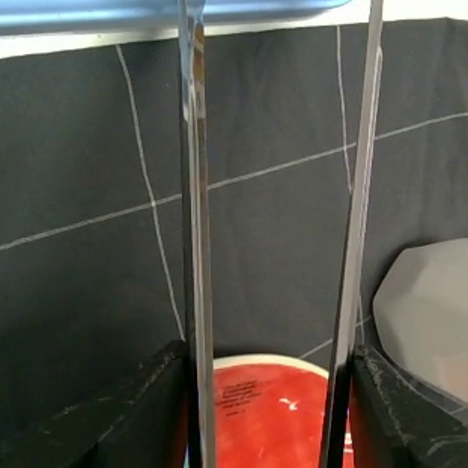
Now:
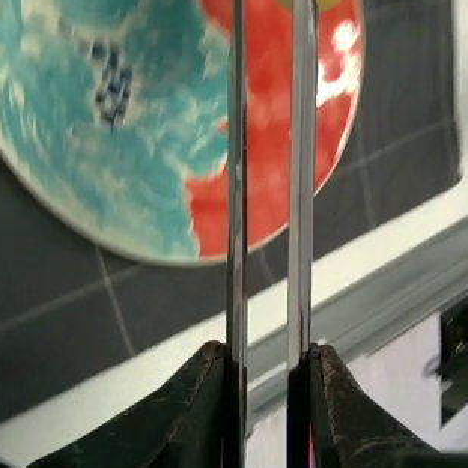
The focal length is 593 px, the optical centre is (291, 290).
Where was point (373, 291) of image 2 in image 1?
out of view
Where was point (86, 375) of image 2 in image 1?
out of view
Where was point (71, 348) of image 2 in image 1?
out of view
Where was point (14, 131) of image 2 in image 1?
out of view
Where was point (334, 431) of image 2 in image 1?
on the gripper
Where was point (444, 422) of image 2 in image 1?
out of view
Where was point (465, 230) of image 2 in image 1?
out of view
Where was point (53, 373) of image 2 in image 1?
out of view
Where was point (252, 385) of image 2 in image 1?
out of view
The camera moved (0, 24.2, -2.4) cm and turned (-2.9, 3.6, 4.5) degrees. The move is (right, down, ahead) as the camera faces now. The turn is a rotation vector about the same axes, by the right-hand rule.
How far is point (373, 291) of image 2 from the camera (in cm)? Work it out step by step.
In image 1: out of view, so can't triangulate
Depth by eye: about 44.2 cm
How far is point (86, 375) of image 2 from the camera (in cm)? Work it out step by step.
In image 1: out of view, so can't triangulate
Depth by eye: about 29.7 cm
